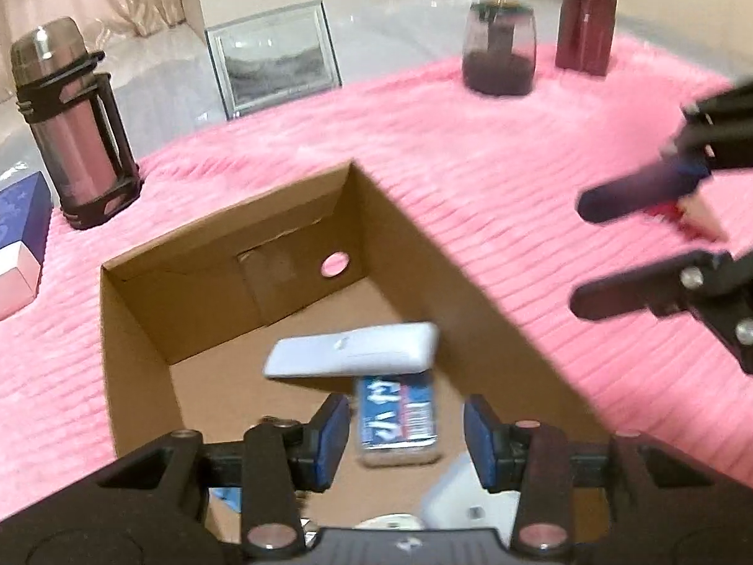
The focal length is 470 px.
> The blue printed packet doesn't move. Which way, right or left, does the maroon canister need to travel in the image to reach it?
left
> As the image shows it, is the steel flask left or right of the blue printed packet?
left
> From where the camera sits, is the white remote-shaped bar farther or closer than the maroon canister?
closer
